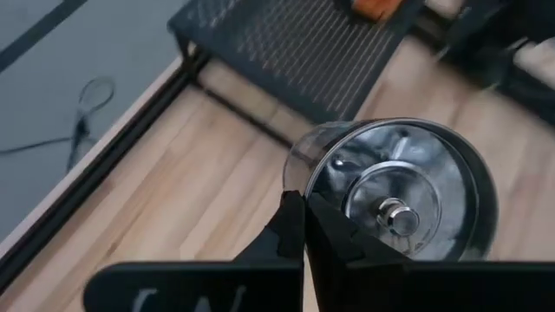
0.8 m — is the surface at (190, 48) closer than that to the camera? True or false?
true
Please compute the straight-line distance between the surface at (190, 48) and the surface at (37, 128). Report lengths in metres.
approximately 1.206 m
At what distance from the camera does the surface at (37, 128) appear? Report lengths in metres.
approximately 1.150 m
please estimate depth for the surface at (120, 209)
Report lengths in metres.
approximately 0.358 m
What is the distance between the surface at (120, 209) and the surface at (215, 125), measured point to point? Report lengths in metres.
approximately 0.166 m
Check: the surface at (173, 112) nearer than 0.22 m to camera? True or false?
false
